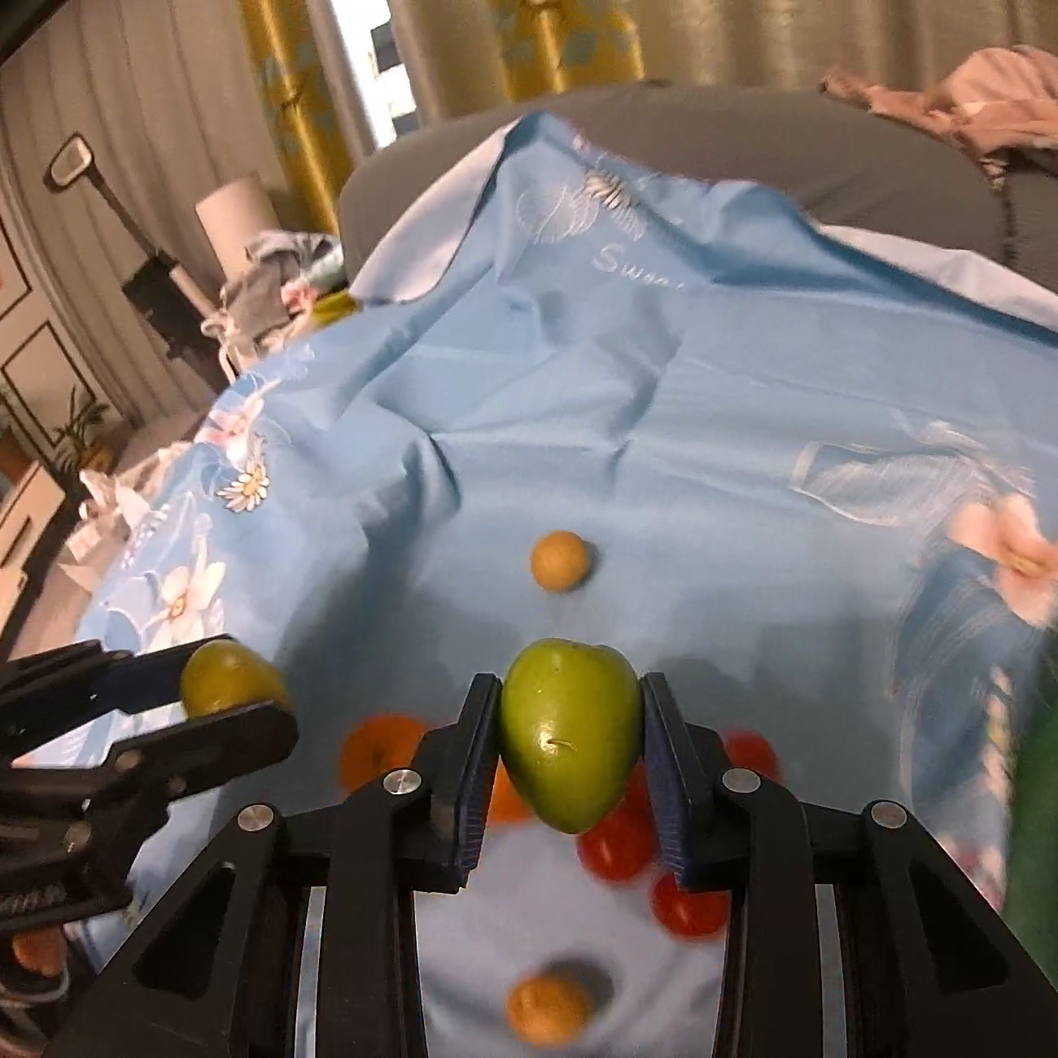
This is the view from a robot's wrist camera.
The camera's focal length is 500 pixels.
Operator: Which would a lidar pulse from the camera bounce back from sooner: the green fruit @ (x=570, y=699) or the small orange fruit @ (x=561, y=556)?
Robot: the green fruit
Operator: Sorting items by how far they are from the camera, farthest first, does the small orange fruit @ (x=561, y=556) come after the green fruit @ (x=570, y=699)?
Robot: no
Operator: Swinging the camera right or left: which one points it more at the blue cloth @ (x=797, y=449)?
Robot: right
Operator: If you kept only the pixel columns with index above width / 2, would the part of the blue cloth @ (x=797, y=449) still be visible?
Robot: yes
